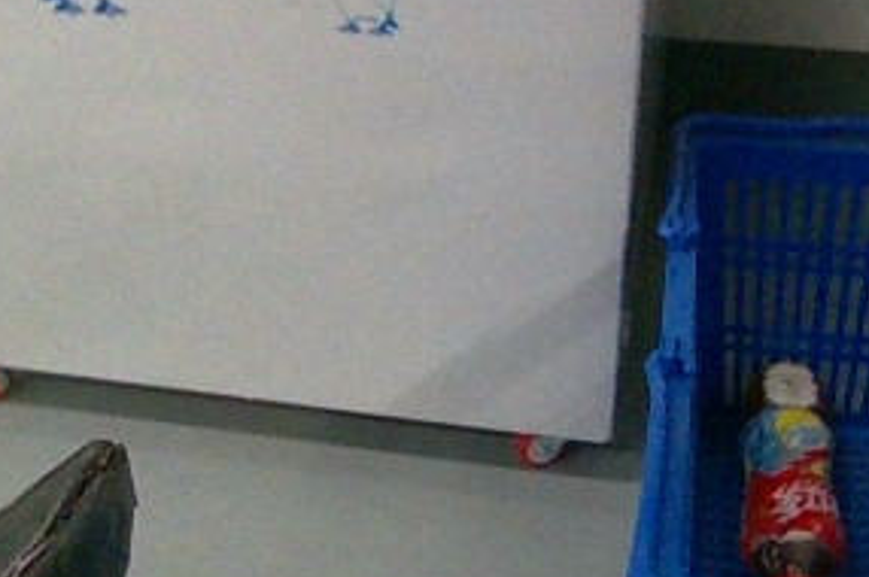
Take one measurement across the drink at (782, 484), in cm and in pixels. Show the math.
Real size ~ 5.8 cm
Endpoints: (745, 484), (834, 484)
Apparent size = 834 - 745 = 89 px
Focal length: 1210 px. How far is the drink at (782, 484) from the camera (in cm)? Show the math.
Distance = focal length * real size / apparent size = 1210 * 5.8 / 89 = 78.9 cm
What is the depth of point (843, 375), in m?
0.900
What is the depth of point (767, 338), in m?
0.894
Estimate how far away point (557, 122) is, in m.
0.702
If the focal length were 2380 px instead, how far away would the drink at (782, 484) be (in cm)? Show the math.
Distance = focal length * real size / apparent size = 2380 * 5.8 / 89 = 155.1 cm
